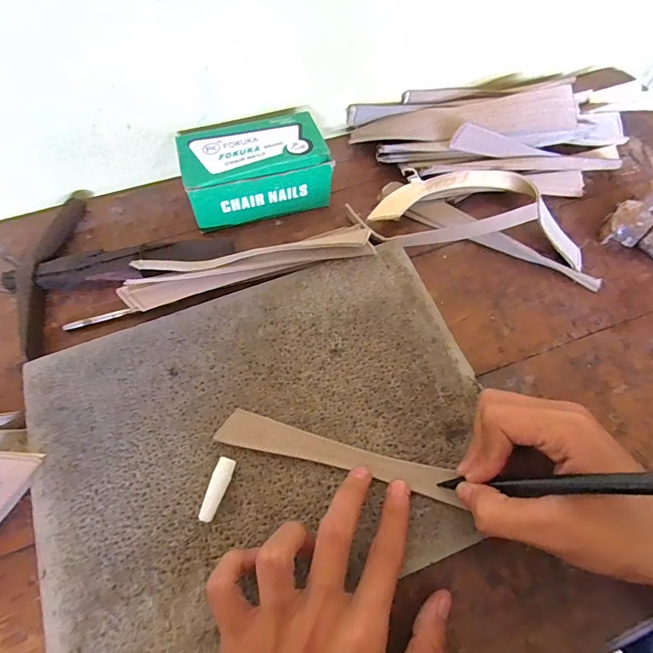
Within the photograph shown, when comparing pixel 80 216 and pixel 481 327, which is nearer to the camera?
pixel 481 327

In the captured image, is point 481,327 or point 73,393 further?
point 481,327

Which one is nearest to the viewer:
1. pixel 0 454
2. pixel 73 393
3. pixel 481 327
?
pixel 0 454

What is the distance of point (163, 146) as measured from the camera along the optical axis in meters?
0.385

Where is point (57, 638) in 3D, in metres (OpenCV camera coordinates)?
(-0.142, 0.165, 0.222)

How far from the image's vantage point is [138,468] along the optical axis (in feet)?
0.867

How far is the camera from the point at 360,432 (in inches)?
11.01

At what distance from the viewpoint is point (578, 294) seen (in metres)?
0.351

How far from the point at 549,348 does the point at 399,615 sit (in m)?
0.217

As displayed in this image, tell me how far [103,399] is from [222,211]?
172 mm

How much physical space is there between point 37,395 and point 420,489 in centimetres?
26.0

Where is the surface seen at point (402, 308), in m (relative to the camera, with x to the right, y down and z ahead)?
(0.058, -0.014, 0.322)

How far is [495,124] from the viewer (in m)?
0.387

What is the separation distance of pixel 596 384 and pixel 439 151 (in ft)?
0.777

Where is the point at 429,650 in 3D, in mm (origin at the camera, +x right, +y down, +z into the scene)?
(54, 169, 220)

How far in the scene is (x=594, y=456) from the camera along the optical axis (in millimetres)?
205

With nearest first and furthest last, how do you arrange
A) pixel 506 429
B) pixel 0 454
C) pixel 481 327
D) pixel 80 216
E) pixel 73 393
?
pixel 506 429 → pixel 0 454 → pixel 73 393 → pixel 481 327 → pixel 80 216

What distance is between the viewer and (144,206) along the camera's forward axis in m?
0.384

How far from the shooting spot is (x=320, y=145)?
348 millimetres

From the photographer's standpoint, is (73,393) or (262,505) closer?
(262,505)

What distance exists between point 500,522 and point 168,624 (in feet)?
0.606

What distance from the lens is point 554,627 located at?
24.4 cm

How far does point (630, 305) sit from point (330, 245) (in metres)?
0.253
